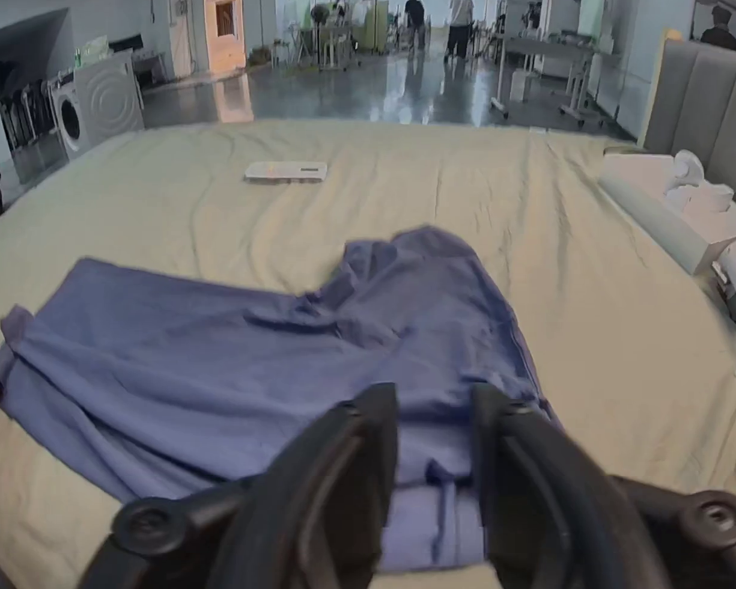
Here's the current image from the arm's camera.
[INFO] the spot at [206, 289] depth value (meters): 0.394
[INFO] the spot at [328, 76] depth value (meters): 4.250
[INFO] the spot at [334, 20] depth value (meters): 4.969
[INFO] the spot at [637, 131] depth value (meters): 2.056
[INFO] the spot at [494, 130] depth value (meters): 0.796
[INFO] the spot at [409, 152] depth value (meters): 0.674
